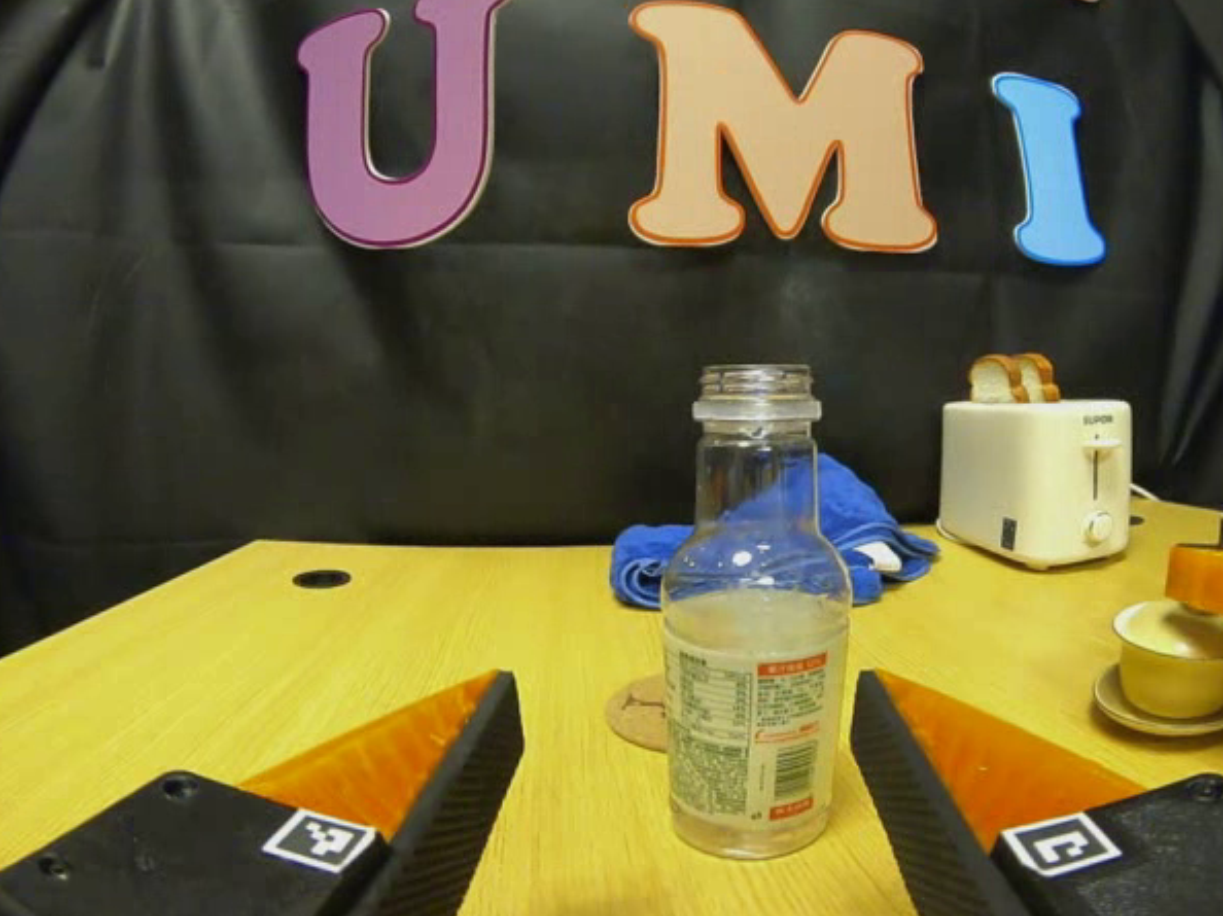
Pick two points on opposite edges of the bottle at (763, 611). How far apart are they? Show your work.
Real span ≈ 5.2 cm
Opposite edges: (661, 611), (847, 611)
Span in pixels = 847 − 661 = 186 px
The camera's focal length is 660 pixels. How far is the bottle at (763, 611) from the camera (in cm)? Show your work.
Distance = focal length × real span / span in pixels = 660 × 5.2 / 186 = 18.5 cm
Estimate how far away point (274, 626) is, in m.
0.353
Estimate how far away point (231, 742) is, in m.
0.206
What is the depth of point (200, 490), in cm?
52.8
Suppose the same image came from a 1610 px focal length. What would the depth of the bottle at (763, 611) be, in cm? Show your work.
Distance = focal length × real span / span in pixels = 1610 × 5.2 / 186 = 45.0 cm
